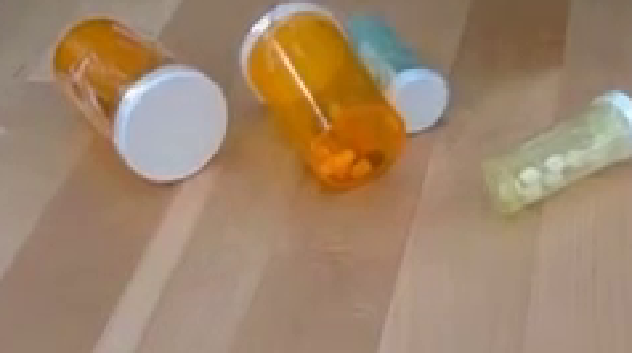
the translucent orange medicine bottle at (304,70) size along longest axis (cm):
7.7
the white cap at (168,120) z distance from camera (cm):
32.5
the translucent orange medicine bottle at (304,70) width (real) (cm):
4.0
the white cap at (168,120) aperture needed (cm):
4.4
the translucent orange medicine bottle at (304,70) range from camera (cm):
33.2
